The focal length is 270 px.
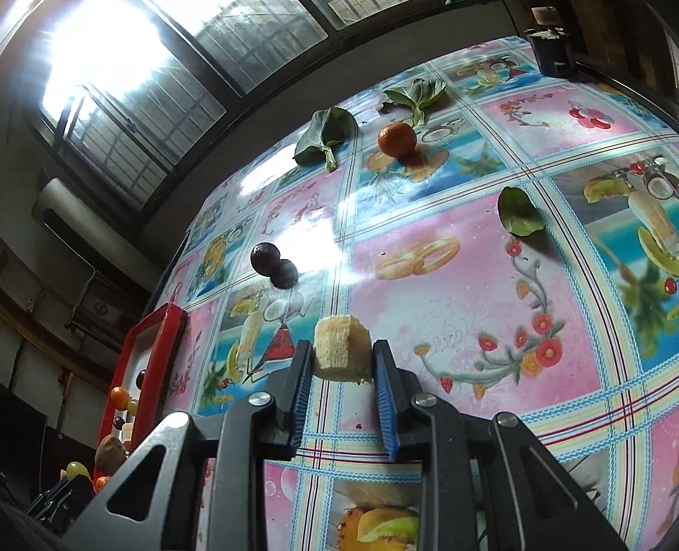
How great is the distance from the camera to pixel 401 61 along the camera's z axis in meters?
0.855

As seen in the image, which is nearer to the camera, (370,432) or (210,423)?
(210,423)

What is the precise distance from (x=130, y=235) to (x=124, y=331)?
2.458 ft

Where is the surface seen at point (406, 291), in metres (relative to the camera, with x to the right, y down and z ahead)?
(0.037, 0.009, 0.147)

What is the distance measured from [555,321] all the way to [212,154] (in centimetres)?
151.3

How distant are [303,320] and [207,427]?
119 millimetres

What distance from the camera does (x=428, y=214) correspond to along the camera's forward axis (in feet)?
0.562

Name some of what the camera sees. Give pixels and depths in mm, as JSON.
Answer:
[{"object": "banana chunk", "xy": [342, 353], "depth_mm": 108}]

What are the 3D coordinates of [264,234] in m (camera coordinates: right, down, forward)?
(-0.085, -0.047, 0.301)

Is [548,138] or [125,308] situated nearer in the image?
[548,138]

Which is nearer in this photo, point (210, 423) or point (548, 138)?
point (210, 423)

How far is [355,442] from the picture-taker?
0.365 ft

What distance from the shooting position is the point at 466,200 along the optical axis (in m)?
0.159

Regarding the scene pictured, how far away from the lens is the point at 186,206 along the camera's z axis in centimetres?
146.7

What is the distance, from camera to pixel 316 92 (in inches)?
38.94

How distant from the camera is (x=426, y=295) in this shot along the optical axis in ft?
0.454

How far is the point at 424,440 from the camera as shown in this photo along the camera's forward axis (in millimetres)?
61

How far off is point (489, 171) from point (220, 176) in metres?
1.460
